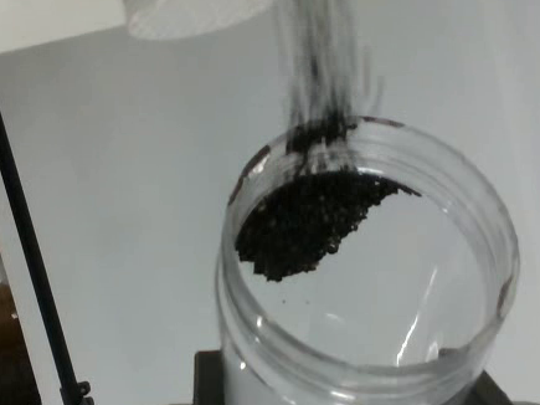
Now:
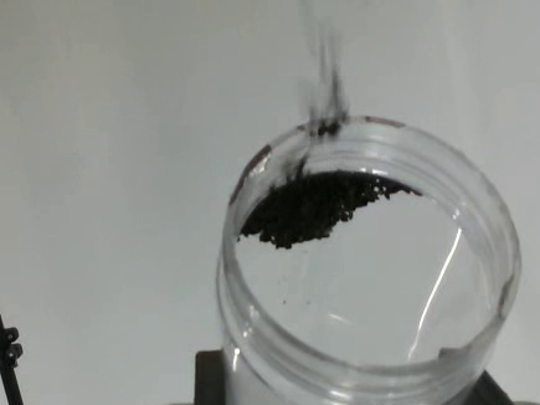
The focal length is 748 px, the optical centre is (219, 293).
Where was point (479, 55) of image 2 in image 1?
[531, 102]
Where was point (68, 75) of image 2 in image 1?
[132, 140]
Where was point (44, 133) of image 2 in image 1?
[109, 195]
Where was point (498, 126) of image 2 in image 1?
out of view
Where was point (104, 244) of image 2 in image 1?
[168, 298]
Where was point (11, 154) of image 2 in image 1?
[79, 216]
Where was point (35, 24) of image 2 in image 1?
[100, 95]
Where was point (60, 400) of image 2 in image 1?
out of view
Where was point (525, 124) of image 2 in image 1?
out of view
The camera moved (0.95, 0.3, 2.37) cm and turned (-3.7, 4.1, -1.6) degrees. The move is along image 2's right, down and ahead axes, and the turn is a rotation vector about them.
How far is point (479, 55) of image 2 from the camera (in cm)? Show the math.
Same point in image 1: (531, 102)
Lens distortion: small
With the camera's turn undone = (531, 102) rotated by (3.7, -4.1, 1.6) degrees = (481, 64)
Disparity in y = 64 - 55 = 9 px, too small to triangulate
Depth by eye ≈ 96.1 cm
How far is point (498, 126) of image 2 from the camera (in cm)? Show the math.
Same point in image 1: out of view, so can't triangulate
Depth by eye ≈ 97.8 cm
